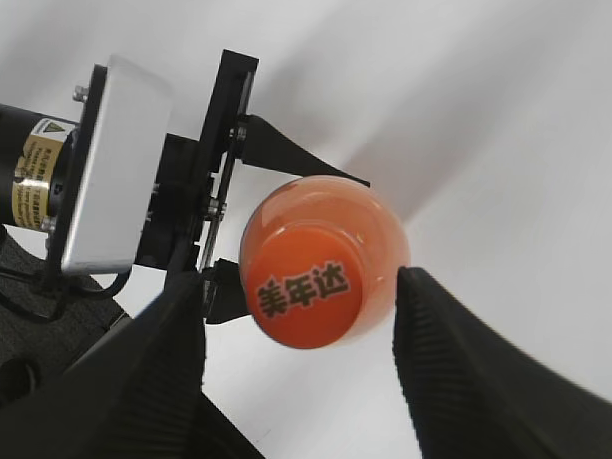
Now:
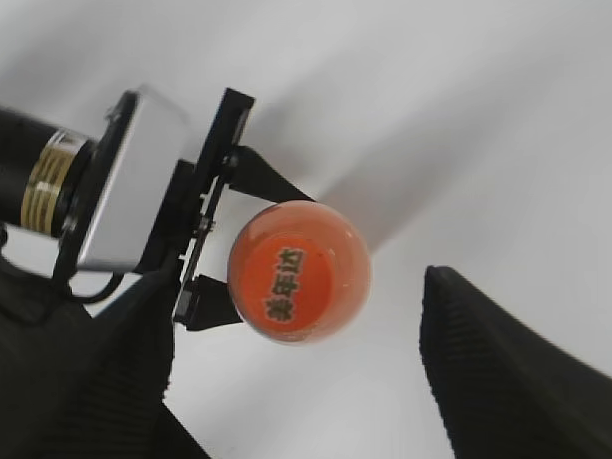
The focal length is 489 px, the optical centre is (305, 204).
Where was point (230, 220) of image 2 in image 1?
[248, 198]
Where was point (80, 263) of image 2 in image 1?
[64, 268]
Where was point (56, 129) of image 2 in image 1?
[40, 117]
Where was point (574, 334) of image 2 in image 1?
out of view
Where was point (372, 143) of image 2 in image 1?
[397, 98]
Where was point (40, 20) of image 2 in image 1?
[26, 0]
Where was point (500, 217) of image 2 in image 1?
[549, 168]
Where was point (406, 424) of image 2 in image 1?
hidden
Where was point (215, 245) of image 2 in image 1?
[235, 226]
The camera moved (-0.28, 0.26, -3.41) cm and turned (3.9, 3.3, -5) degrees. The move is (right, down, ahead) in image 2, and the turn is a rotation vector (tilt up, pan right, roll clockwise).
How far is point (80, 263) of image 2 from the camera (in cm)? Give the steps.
Same point in image 1: (64, 268)
Lens distortion: small
Without the rotation = (64, 268) rotated by (-3.9, -3.3, 5) degrees = (19, 281)
Disparity in x = 19 - 80 = -61 px
Pixels from centre = 19 - 305 = -286 px
Depth = (focal length · move right - pixels from centre · move ahead) / disparity = (489 · (-0.28) - (-286) · (-3.41)) / (-61) = (-136.92 - 975.26) / (-61) = -1112.18 / (-61) = 18.2 cm
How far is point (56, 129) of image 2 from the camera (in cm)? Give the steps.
Same point in image 1: (40, 117)
Lens distortion: small
Without the rotation = (40, 117) rotated by (-3.9, -3.3, 5) degrees = (13, 124)
Disparity in x = 13 - 56 = -43 px
Pixels from centre = 13 - 305 = -292 px
Depth = (focal length · move right - pixels from centre · move ahead) / disparity = (489 · (-0.28) - (-292) · (-3.41)) / (-43) = (-136.92 - 995.72) / (-43) = -1132.64 / (-43) = 26.3 cm
